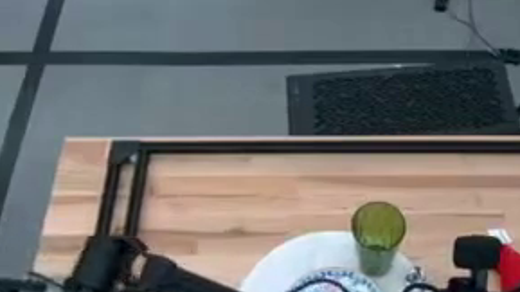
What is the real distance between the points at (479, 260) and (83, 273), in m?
0.481
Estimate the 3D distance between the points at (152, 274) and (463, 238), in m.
0.380
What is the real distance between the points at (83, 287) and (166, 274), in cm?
10.5
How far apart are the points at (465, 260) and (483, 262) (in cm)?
2.4
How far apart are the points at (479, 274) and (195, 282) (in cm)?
35.3
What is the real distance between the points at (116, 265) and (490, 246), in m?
0.464
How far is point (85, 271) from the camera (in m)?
0.682
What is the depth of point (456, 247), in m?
0.730
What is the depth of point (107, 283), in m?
0.689
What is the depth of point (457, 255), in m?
0.726
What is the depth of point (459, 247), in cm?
72.3
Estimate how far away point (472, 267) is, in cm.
71.7
